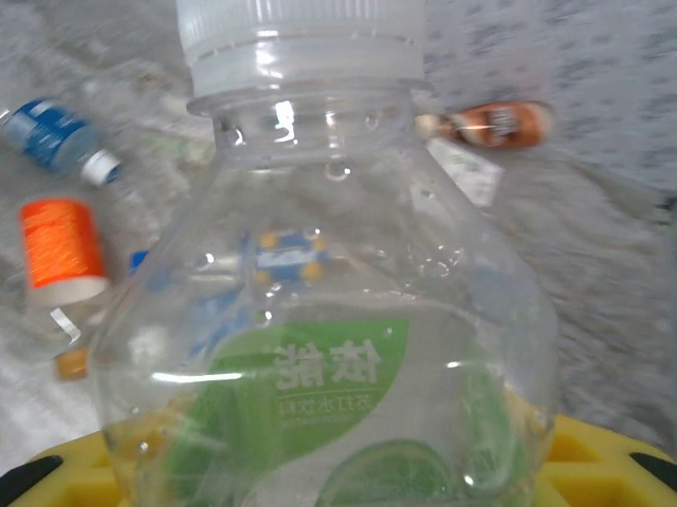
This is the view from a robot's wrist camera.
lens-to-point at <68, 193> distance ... 421 mm.
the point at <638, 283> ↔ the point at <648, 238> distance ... 79 mm.
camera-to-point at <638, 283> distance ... 503 mm.
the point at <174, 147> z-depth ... 466 mm.
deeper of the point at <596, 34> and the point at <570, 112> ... The point at <570, 112>.
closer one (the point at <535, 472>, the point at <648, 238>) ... The point at <535, 472>.
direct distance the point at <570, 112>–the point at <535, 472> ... 600 mm.
